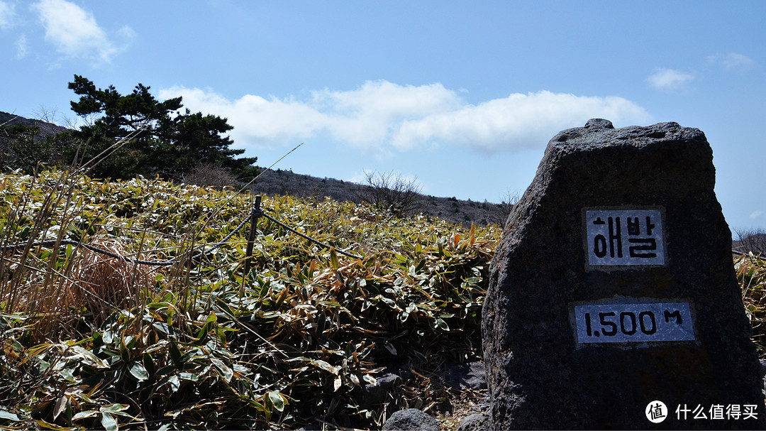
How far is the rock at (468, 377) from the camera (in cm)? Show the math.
Edge pixels: (444, 380), (486, 374)
True size ≈ 25.5 cm
Size in pixels = sqrt((486 - 444)^2 + (380 - 374)^2) = 42 px
Focal length ≈ 520 px
Depth = focal length * true size / size in pixels = 520 * 25.5 / 42 = 315.7 cm
